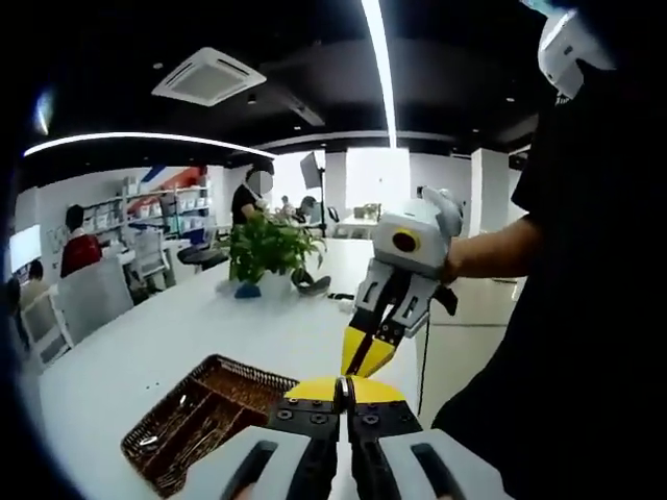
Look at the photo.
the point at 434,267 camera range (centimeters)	20
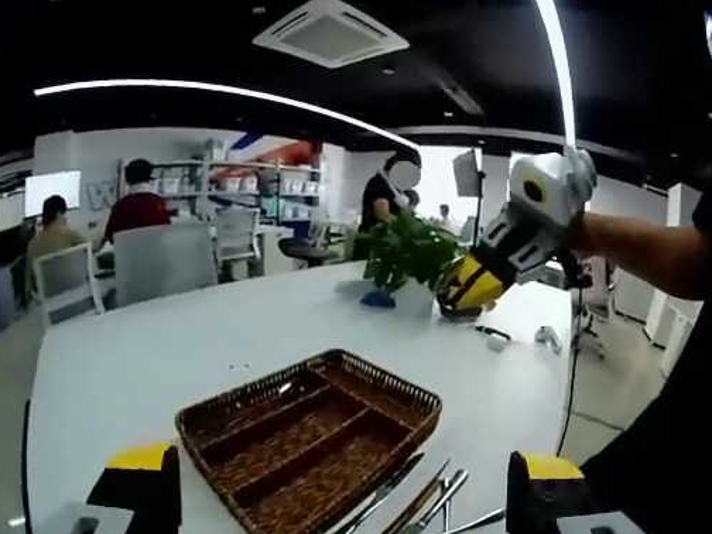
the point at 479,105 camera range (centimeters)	370
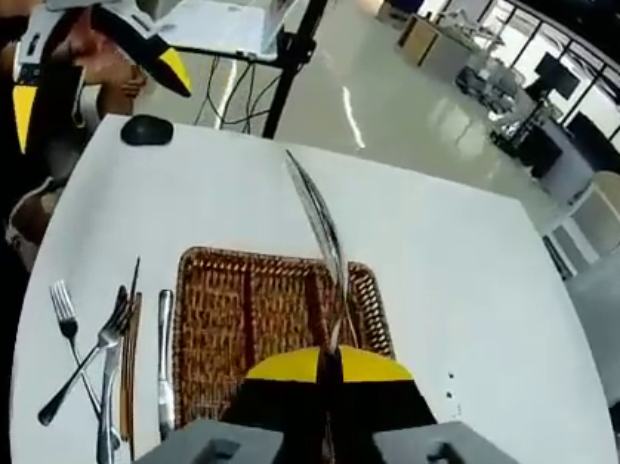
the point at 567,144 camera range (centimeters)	302
